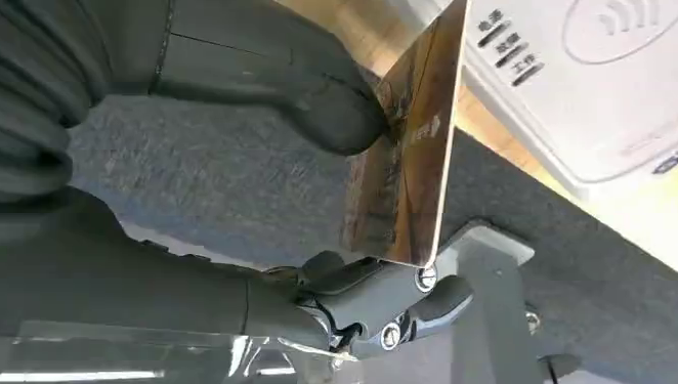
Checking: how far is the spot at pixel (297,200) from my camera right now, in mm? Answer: 1293 millimeters
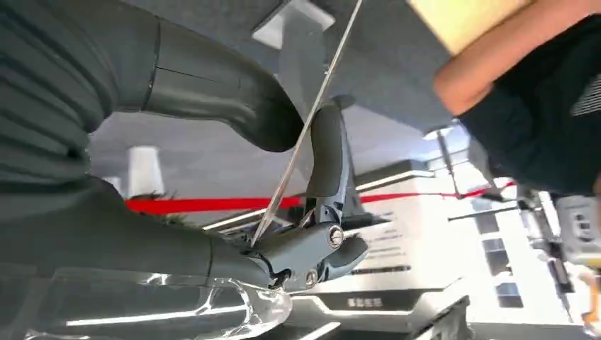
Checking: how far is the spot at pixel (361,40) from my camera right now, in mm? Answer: 1824 millimeters
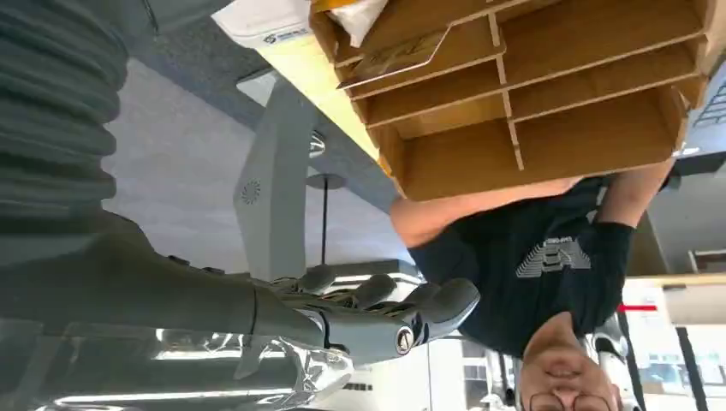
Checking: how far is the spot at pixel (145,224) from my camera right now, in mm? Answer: 3839 millimeters
